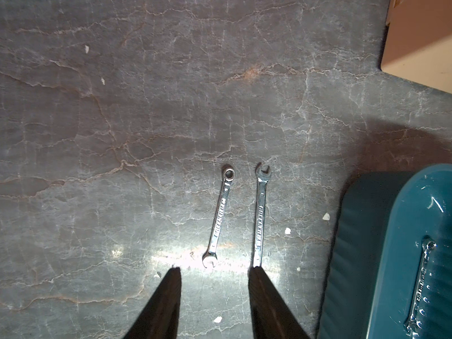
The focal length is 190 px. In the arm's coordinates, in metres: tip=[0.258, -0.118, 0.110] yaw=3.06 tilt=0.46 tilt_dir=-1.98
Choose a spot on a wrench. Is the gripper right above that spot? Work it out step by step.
Wrench: at (210, 256)
Spot straight below the gripper: (200, 216)
Error right in the image ≈ 0.010 m
Error up in the image ≈ -0.039 m
Image right, in the arm's axes = (cos(yaw), sin(yaw)) = (cos(3.06), sin(3.06)) = (-0.997, 0.082)
Image up, in the arm's axes = (-sin(yaw), cos(yaw)) = (-0.082, -0.997)
Move = error right × image right + error up × image up = 0.010 × (-0.997, 0.082) + (-0.039) × (-0.082, -0.997) = (-0.007, 0.040) m
New position = tip + move = (0.258, -0.118) + (-0.007, 0.040) = (0.251, -0.078) m
Length of the move = √((-0.007)² + 0.040²) = 0.041 m
Lined up (within 0.02 m)? 0.041 ≥ 0.02, so no
